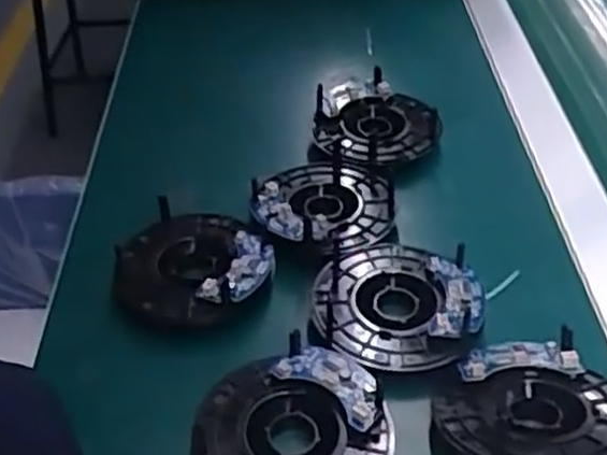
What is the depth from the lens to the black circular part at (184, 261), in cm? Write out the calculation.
Opposite edges: (114, 262), (275, 261)
Real size across the view ≈ 10.7 cm
Size in the image = sqrt((275 - 114)^2 + (262 - 261)^2) = 161 px
Focal length ≈ 780 px
Distance = focal length * real size / size in the image = 780 * 10.7 / 161 = 51.8 cm
